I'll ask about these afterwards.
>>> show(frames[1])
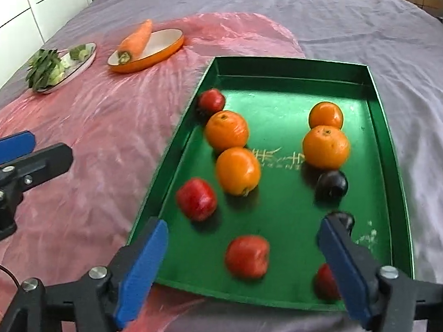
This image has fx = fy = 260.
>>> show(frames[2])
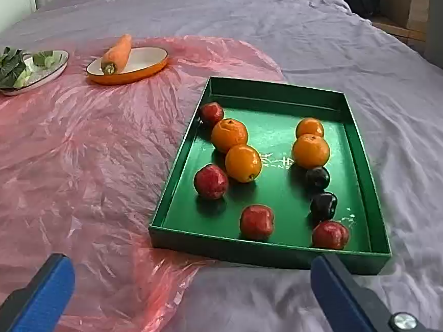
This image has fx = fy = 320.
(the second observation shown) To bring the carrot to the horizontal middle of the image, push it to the right.
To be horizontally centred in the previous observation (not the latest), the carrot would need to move right.
